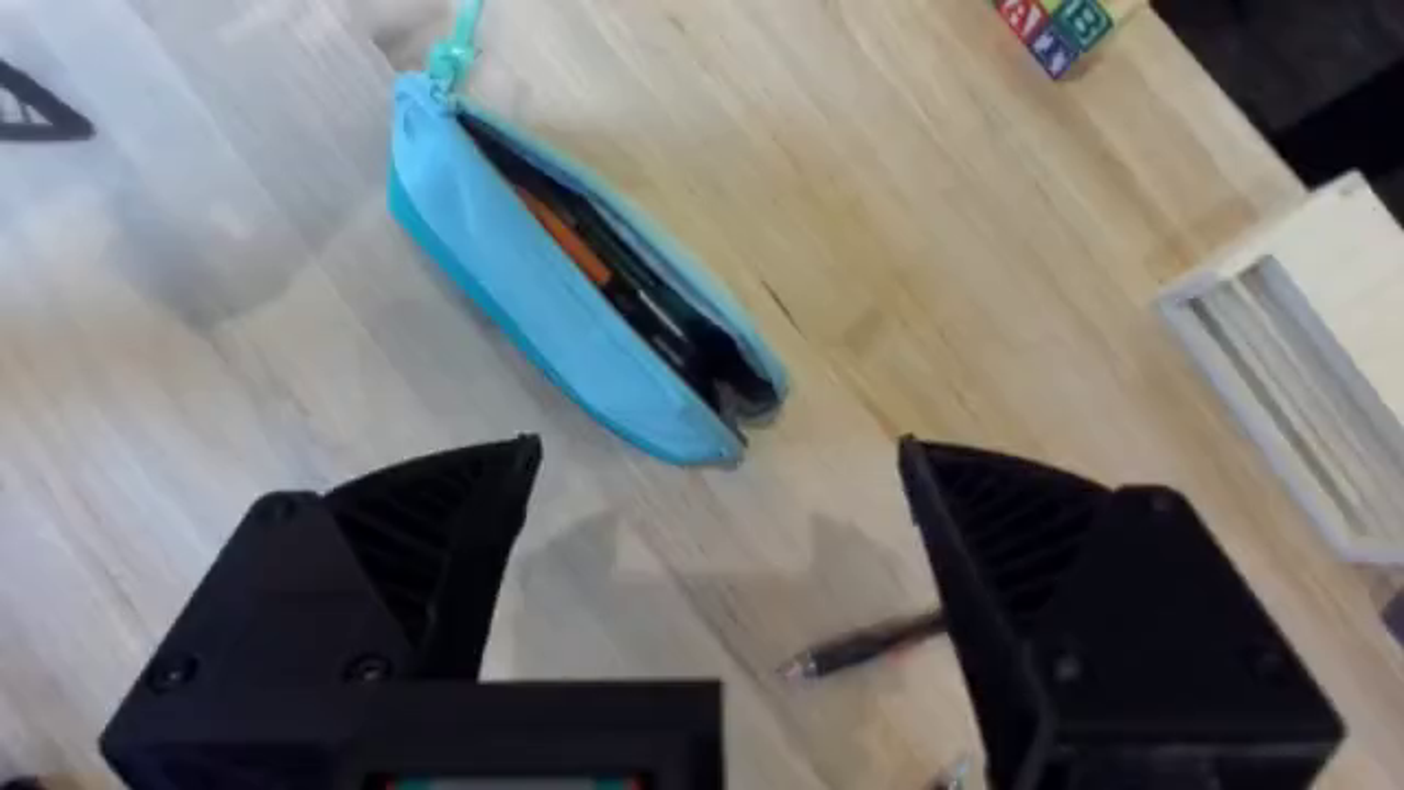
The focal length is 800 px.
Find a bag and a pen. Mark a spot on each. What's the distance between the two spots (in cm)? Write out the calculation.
Bag: at (567, 277), depth ≈ 35.0 cm
Pen: at (893, 635), depth ≈ 40.6 cm
Offset in the image plane ≈ 23.3 cm
Depth offset = 40.6 - 35.0 = 5.6 cm
Straight-line distance = √(offset in the image plane² + depth offset²) = √(23.3² + 5.6²) = 24.0 cm
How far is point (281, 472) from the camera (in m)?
0.390
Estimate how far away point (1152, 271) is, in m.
0.471
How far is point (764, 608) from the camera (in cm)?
40.7
